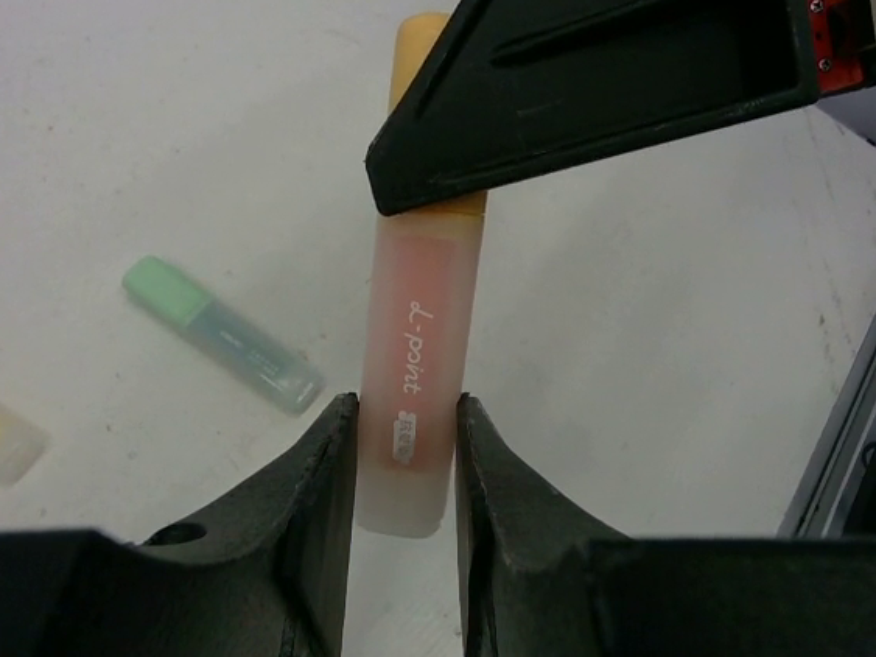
Prompt: A gripper starting at the camera moves straight at a fixed speed. Which of the mint pen at (269, 365) or the peach pen at (428, 248) takes less time to reach?
Response: The peach pen.

Prompt: Which thirds line could the mint pen at (269, 365) reach without crossing the centre of the frame: left or right?
Response: Left.

Prompt: To pass between the mint pen at (269, 365) and the peach pen at (428, 248) without going around either, which side of the mint pen at (269, 365) should the fingers skim past, left or right?
Response: Right.

Prompt: With equal real widths, which would appear wider in the image: the peach pen at (428, 248) or the mint pen at (269, 365)?
Response: The peach pen.

